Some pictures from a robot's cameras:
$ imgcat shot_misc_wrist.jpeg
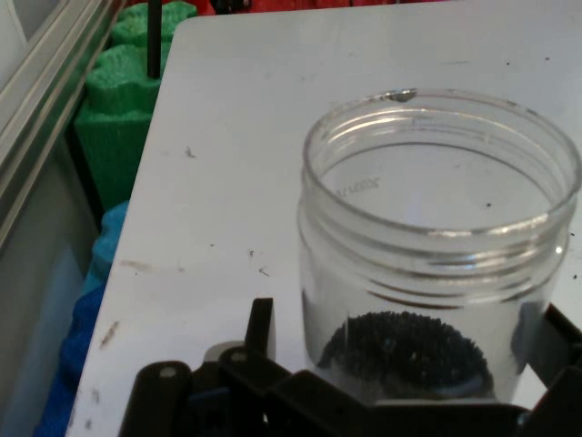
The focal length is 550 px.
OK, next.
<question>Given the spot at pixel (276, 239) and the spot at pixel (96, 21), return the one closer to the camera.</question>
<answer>the spot at pixel (276, 239)</answer>
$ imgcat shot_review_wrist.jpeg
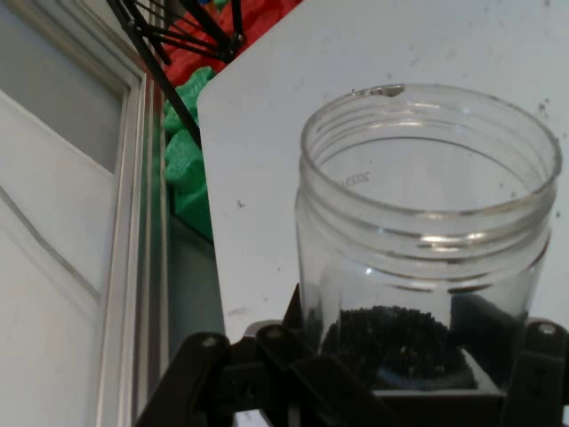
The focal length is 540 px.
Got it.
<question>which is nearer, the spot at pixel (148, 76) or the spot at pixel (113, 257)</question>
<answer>the spot at pixel (113, 257)</answer>
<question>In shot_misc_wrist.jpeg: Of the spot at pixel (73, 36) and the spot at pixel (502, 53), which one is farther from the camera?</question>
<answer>the spot at pixel (73, 36)</answer>
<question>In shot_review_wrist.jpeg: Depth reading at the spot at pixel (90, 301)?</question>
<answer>0.634 m</answer>
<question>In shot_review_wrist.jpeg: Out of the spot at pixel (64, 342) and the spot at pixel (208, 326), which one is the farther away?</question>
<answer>the spot at pixel (208, 326)</answer>
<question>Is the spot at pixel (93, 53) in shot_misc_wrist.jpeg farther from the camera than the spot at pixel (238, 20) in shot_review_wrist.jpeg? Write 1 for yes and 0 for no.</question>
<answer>0</answer>
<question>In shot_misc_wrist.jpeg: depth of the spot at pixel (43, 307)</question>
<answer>0.694 m</answer>
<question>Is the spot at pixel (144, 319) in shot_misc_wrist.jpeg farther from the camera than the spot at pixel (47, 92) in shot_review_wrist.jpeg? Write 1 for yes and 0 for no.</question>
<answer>0</answer>
